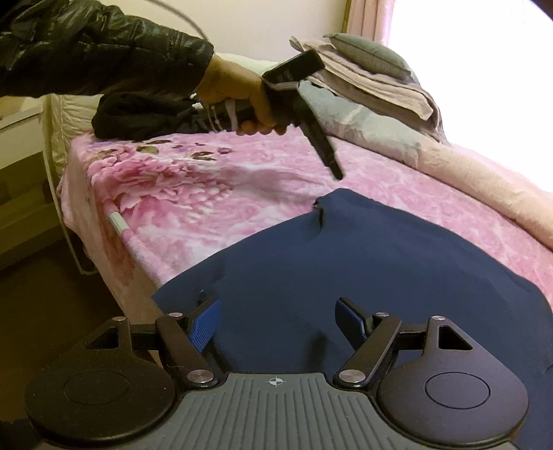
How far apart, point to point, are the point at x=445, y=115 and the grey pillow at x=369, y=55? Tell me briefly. Estimated: 90.4 cm.
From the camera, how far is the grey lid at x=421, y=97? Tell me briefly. This image doesn't seem to have a grey lid in it.
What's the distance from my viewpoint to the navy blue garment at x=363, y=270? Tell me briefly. Around 20.8 cm.
